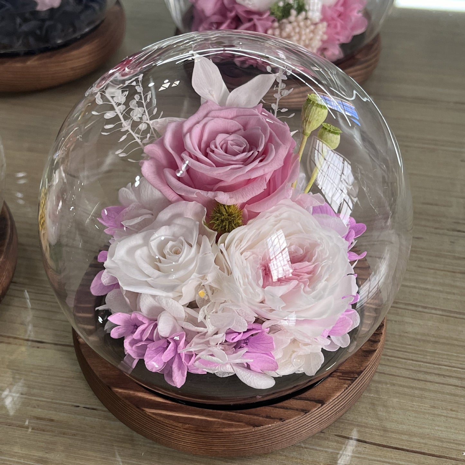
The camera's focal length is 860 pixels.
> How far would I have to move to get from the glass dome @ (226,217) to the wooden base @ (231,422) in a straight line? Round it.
9 centimetres
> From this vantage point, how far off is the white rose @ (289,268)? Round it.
31 centimetres
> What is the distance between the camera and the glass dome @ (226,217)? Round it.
31 centimetres
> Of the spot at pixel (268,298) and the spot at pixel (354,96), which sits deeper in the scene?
the spot at pixel (354,96)
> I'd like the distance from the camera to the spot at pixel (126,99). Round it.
35 centimetres
